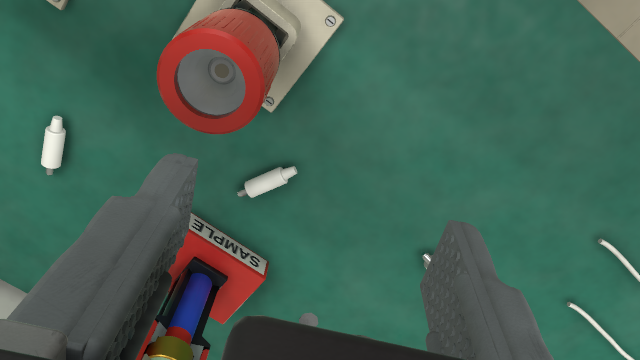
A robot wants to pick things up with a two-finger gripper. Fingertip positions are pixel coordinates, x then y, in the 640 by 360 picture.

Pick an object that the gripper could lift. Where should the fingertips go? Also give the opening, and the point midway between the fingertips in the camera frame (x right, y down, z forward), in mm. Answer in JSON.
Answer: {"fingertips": [[254, 159], [279, 197]], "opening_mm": 34, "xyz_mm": [-37, -1, 345]}

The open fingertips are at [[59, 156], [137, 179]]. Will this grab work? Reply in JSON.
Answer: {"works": false, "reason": "finger_hits_object"}

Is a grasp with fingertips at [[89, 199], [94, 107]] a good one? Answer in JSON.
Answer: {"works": false, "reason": "misses"}

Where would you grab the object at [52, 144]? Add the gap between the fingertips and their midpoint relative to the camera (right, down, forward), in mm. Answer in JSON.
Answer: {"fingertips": [[32, 135], [81, 152]], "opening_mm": 34, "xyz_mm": [-183, -25, 340]}

